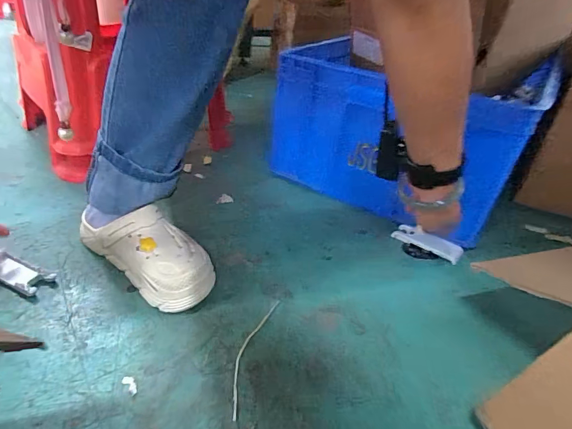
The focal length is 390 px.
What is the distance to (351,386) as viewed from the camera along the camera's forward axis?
432 millimetres

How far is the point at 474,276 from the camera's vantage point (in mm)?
615

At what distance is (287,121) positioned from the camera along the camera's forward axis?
74.2cm

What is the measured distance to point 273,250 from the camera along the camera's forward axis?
62.6 centimetres

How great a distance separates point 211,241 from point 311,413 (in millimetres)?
301

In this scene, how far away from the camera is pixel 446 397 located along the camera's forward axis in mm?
431

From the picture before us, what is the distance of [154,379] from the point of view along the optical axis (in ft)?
1.31

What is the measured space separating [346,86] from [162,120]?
345 millimetres

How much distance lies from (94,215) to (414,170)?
16.52 inches

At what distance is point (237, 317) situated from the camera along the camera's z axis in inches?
18.98

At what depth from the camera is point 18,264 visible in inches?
19.78

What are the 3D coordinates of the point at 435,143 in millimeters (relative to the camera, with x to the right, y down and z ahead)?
(152, -73, 417)

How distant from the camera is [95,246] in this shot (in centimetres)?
52.3

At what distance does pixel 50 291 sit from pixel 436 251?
56.7cm

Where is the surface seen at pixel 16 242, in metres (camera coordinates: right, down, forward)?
(-0.397, 0.041, 0.537)

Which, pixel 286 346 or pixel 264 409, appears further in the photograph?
pixel 286 346

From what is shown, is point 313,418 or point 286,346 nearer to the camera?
point 313,418

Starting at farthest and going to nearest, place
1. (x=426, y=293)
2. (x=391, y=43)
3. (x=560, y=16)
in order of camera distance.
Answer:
(x=560, y=16)
(x=426, y=293)
(x=391, y=43)

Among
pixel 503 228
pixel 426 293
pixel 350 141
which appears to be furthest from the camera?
pixel 503 228

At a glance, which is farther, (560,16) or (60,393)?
(560,16)

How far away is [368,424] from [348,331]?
12.0 centimetres

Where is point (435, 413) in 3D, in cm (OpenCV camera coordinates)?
(15.2, 20.3, 41.5)

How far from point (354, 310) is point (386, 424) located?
6.16 inches
